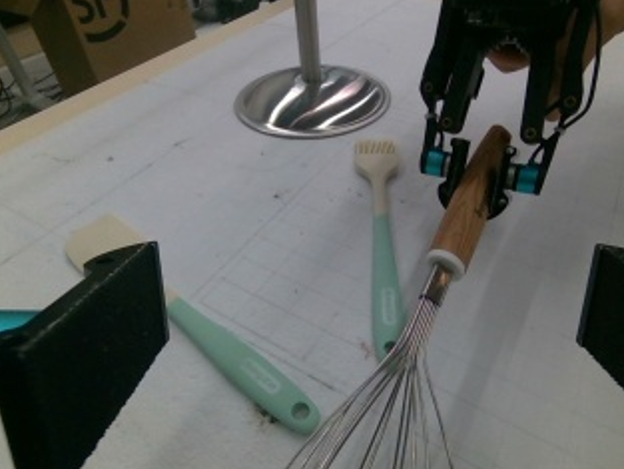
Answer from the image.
For this image, determine the depth of the whisk near 449,244. Tell me briefly.
Depth: 20.4 cm.

For this image, determine the depth of the mint-handled spatula near 196,330. Tell me briefly.
Depth: 22.9 cm.

For this image, determine the depth of the mint-handled brush near 383,244. Tell me briefly.
Depth: 26.3 cm.

For this image, determine the depth of the point at 134,444. Tell me briefly.
Depth: 19.1 cm.

For this image, determine the depth of the point at 258,456. Tell me briefly.
Depth: 18.4 cm.

For this image, determine the depth of the point at 467,212. Tell me briefly.
Depth: 21.6 cm.

From this vantage point, how far off is the point at 443,324? Tell me briefly.
About 22.4 cm from the camera.

I need to know: is the point at 337,442 over 24 cm from the camera?
No.

